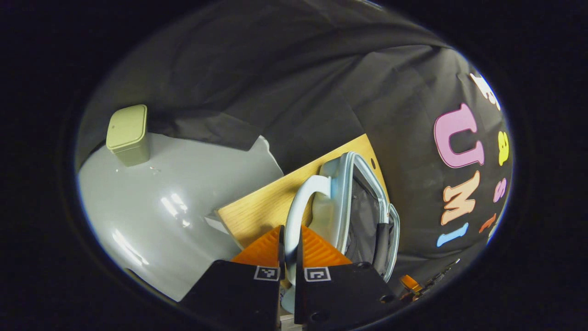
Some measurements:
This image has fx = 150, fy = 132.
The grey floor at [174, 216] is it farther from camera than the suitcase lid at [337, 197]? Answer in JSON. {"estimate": true}
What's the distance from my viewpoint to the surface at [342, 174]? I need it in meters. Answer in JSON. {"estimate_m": 0.162}
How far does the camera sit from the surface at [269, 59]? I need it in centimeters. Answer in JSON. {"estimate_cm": 34.8}
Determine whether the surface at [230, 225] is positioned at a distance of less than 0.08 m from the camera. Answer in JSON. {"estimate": false}
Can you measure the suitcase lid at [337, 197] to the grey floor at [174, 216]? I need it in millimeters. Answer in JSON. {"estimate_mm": 783}
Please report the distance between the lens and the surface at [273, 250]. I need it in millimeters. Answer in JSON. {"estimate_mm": 89}
